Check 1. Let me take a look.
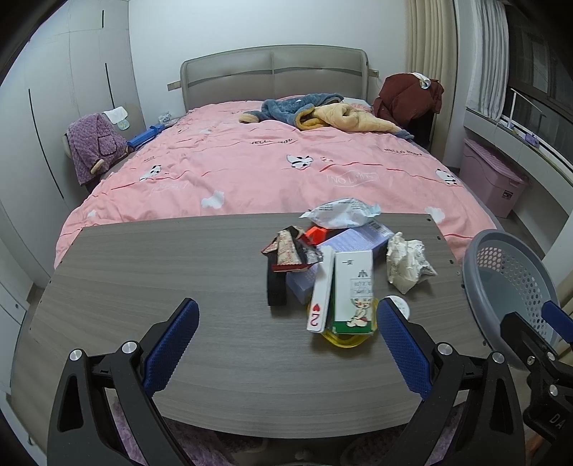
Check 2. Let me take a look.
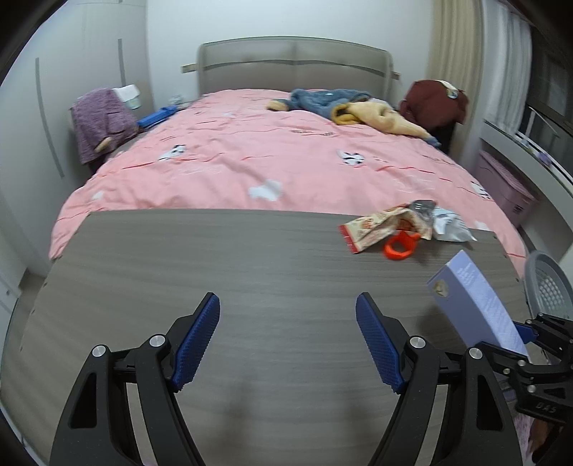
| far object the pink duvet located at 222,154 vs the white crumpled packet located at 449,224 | the pink duvet |
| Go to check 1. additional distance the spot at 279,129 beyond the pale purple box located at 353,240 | 66 centimeters |
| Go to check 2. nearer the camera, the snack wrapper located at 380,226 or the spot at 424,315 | the spot at 424,315 |
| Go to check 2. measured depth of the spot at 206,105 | 125 centimeters |
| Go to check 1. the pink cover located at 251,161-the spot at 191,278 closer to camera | the spot at 191,278 |
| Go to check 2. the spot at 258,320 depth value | 19 centimeters |
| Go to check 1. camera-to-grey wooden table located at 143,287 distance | 26 centimeters |
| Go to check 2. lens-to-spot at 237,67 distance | 153 centimeters |
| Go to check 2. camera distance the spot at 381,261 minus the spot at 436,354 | 18 centimeters |
